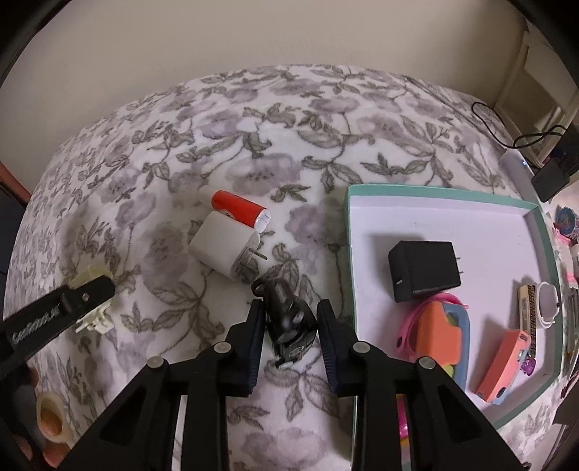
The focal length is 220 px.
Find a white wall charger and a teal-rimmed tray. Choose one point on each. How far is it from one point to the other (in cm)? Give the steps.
White wall charger: at (226, 250), depth ≈ 15.8 cm
Teal-rimmed tray: at (434, 191), depth ≈ 16.2 cm
Offset across the image ≈ 18.2 cm
Depth offset = 16.2 − 15.8 = 0.4 cm
Distance = √(offset across the image² + depth offset²) = √(18.2² + 0.4²) = 18.2 cm
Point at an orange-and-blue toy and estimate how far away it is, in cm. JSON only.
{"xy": [439, 335], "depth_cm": 11.0}
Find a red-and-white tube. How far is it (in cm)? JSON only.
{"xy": [240, 209], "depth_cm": 17.2}
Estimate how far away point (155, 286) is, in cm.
17.8
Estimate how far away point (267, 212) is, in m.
0.177
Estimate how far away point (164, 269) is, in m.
0.184
